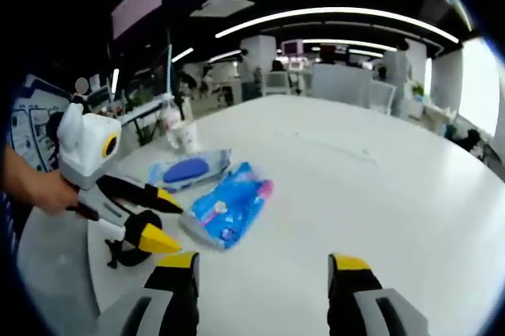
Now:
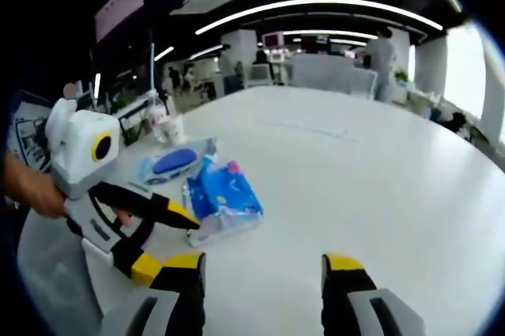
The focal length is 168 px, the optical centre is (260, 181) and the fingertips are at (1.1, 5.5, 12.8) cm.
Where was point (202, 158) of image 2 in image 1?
[214, 171]
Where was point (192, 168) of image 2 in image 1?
[204, 180]
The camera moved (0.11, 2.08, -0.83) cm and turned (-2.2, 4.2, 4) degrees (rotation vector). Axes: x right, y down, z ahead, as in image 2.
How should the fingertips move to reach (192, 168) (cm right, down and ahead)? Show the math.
Match in image 1: (204, 180)
Lens distortion: too large to triangulate
Depth ~ 31.8 cm
Right of the camera ~ -13.7 cm
Down from the camera ~ -2.7 cm
Offset = (right, down, depth) - fingertips = (-13.7, -2.7, 31.8) - (1.1, 5.5, 12.8) = (-14.8, -8.2, 19.0) cm
If I closed now, would that point be between the fingertips? no
